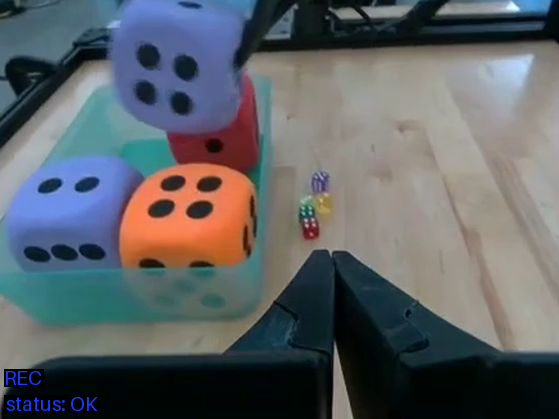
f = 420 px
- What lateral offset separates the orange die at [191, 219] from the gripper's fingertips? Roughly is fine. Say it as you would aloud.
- Seven centimetres left
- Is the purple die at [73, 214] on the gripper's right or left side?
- Left
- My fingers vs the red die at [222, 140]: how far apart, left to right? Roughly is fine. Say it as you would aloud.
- Six centimetres left
